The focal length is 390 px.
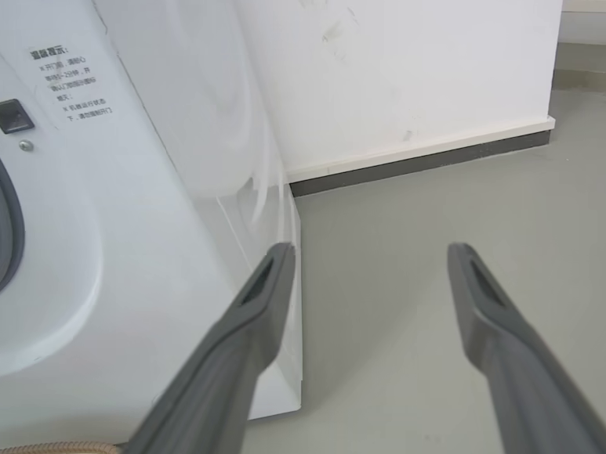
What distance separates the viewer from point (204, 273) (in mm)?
379

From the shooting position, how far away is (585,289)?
587mm

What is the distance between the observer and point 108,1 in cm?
26.7

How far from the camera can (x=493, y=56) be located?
81.0 centimetres

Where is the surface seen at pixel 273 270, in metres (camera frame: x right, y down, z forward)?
(-0.007, 0.011, 0.103)

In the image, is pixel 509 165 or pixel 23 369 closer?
pixel 23 369

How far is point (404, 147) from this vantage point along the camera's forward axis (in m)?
0.952

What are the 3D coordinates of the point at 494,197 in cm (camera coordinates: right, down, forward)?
(43.4, -6.9, 83.0)

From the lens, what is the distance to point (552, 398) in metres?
0.061

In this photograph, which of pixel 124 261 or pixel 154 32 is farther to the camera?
pixel 124 261

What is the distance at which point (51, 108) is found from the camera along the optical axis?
0.283 meters

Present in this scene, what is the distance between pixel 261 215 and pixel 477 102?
0.633m

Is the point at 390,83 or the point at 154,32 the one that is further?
the point at 390,83

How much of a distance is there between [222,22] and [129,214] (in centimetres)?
38.1

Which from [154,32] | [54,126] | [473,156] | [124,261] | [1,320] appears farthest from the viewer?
[473,156]

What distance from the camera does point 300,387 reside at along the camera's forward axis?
56.3cm

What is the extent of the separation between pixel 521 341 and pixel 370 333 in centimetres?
60.3

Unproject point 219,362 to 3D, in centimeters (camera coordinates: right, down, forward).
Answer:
(-1.6, 2.6, 7.8)

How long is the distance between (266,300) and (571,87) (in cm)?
147.7

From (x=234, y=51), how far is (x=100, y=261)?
1.356 ft

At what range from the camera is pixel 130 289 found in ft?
1.272

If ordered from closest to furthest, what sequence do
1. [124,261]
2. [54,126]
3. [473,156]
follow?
[54,126] < [124,261] < [473,156]

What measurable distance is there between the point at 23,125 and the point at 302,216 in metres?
0.697
